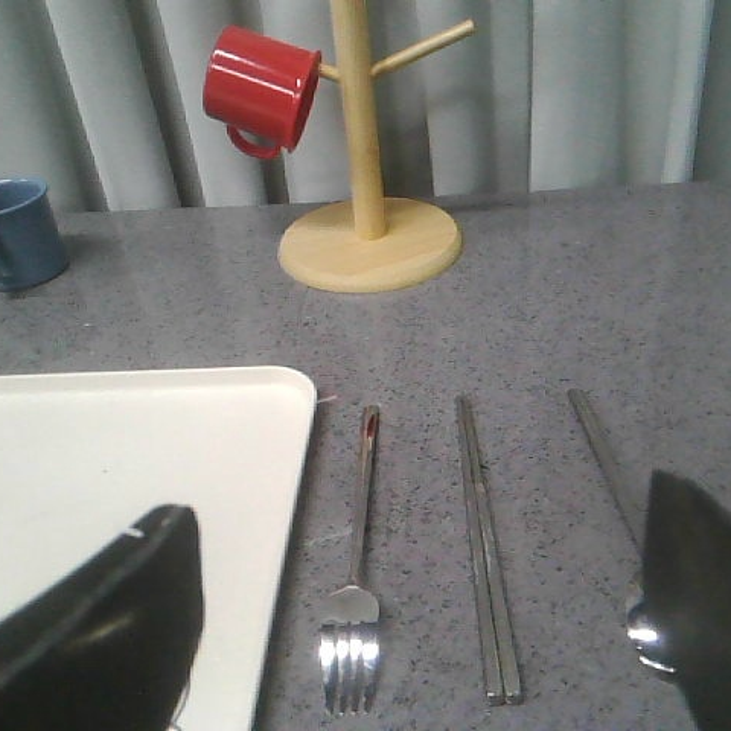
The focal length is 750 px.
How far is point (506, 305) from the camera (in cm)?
53.1
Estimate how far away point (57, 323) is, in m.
0.542
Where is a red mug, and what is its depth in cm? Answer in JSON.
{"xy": [259, 82], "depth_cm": 51.0}
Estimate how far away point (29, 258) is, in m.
0.582
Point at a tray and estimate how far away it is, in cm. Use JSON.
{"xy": [46, 463], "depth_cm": 41.8}
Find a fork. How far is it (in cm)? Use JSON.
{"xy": [351, 609], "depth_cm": 33.2}
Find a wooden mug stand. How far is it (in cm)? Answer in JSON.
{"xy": [372, 242], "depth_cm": 59.6}
